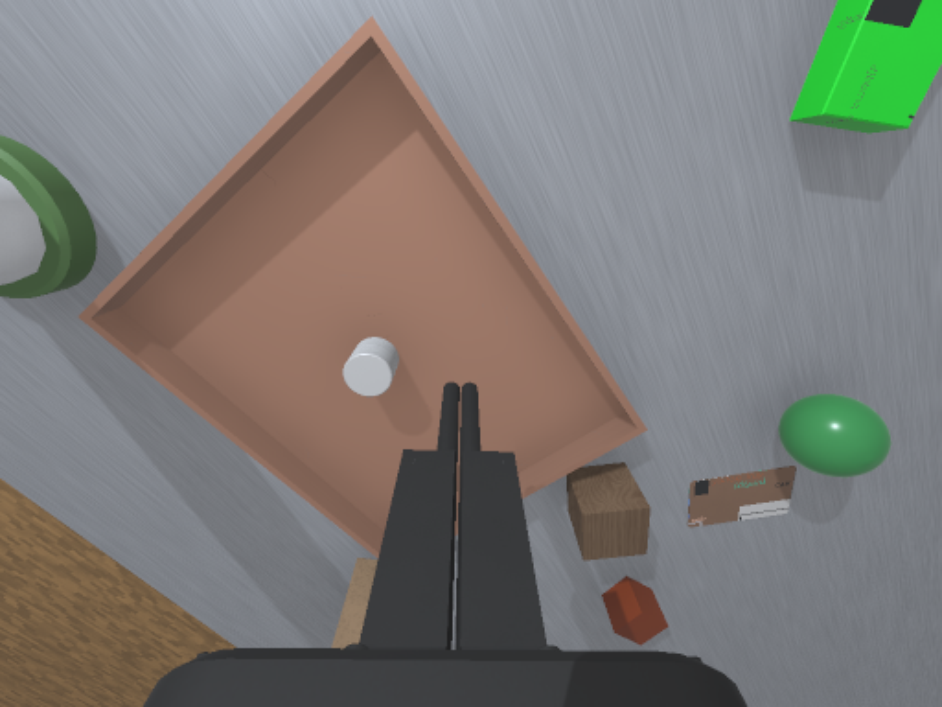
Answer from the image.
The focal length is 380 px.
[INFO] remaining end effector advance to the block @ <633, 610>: 5.5 cm
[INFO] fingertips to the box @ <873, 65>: right: 20.0 cm / up: 14.4 cm / forward: 6.8 cm
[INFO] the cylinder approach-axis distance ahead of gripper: 5.6 cm
